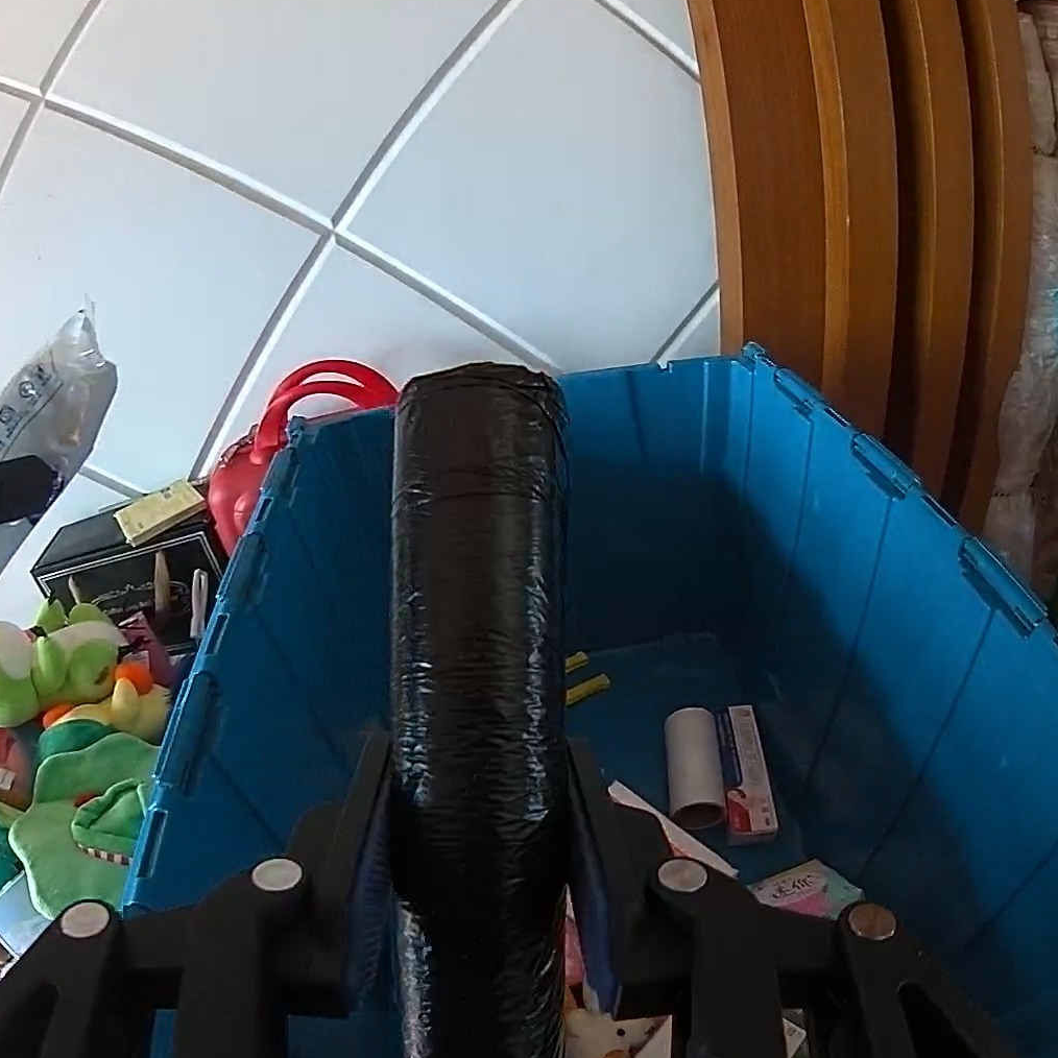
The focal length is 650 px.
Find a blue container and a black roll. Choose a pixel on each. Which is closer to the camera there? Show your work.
Blue container: at (944, 616), depth: about 25.5 cm
Black roll: at (480, 720), depth: about 10.4 cm
Depths: 10.4 < 25.5
Closer: black roll
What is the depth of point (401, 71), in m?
0.453
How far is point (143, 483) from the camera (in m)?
0.709
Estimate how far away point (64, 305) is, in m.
0.559
